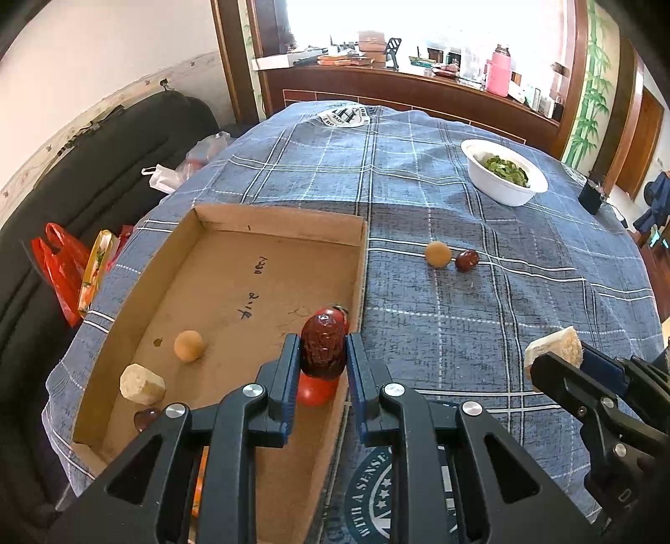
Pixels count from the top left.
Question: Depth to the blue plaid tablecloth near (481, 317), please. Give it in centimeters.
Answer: 20.8 centimeters

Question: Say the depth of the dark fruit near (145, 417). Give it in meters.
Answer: 0.141 meters

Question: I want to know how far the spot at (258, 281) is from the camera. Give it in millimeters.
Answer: 245 millimeters

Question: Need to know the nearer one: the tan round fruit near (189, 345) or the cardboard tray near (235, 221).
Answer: the tan round fruit

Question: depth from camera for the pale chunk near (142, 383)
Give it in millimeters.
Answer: 151 millimeters

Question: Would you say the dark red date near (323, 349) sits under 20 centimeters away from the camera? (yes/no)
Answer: yes

